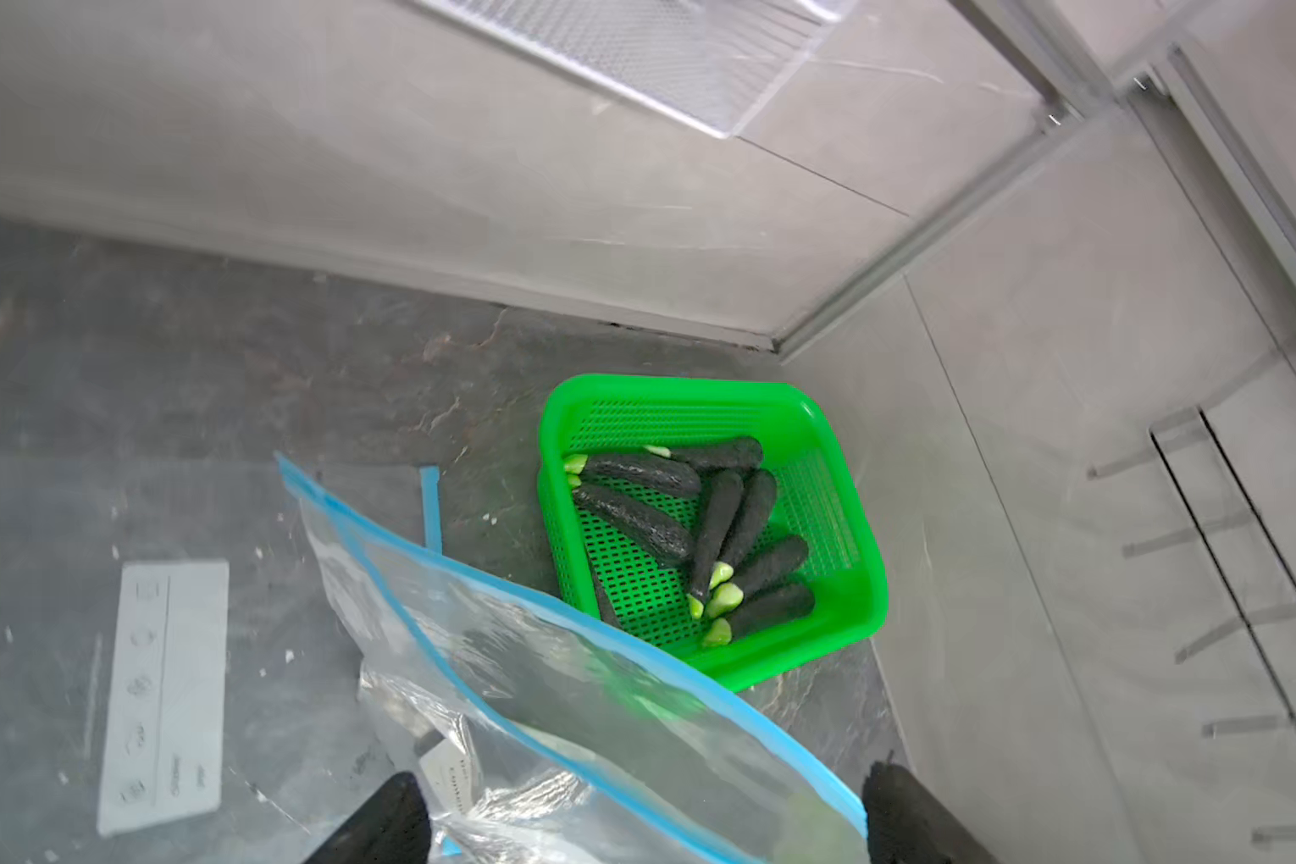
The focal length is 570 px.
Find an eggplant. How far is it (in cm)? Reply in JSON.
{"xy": [722, 506], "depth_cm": 59.6}
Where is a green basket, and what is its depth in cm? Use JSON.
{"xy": [603, 411], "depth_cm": 50.1}
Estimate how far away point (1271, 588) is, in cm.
49.5
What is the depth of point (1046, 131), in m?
0.60
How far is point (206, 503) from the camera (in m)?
0.38
